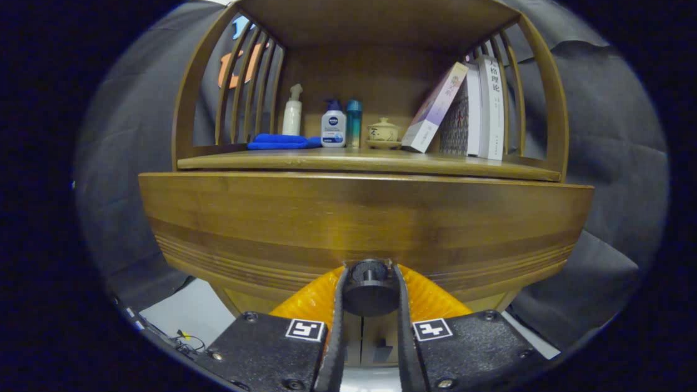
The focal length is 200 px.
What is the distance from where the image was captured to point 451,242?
0.13 meters

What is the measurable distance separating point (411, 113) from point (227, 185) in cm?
48.4

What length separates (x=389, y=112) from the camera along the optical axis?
1.554ft

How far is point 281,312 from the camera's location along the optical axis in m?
0.08

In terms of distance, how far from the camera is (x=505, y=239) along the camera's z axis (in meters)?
0.12

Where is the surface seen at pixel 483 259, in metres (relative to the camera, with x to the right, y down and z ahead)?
(0.110, 0.063, 0.131)

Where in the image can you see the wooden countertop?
[368,162]

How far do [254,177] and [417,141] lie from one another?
293 millimetres

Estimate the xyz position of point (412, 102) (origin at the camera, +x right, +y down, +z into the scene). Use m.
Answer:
(0.164, -0.285, 0.458)

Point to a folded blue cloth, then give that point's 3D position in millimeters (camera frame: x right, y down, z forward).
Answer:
(280,142), at (-140, -123, 381)

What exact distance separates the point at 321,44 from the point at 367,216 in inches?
23.29

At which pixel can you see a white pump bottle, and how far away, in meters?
(292, 114), 0.448 meters

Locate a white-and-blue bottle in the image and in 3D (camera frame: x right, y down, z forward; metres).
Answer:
(334, 124), at (-0.037, -0.194, 0.453)

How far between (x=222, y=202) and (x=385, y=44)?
0.59m

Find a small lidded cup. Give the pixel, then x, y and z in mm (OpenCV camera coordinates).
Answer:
(384, 132), at (76, -161, 418)

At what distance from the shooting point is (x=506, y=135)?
27.7cm

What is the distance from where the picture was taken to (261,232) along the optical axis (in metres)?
0.14

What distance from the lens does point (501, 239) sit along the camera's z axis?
4.90 inches

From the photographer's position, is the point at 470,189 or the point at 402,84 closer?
the point at 470,189

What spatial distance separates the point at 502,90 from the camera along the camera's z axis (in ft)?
0.82

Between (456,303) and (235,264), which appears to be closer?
(456,303)

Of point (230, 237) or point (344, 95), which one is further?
point (344, 95)
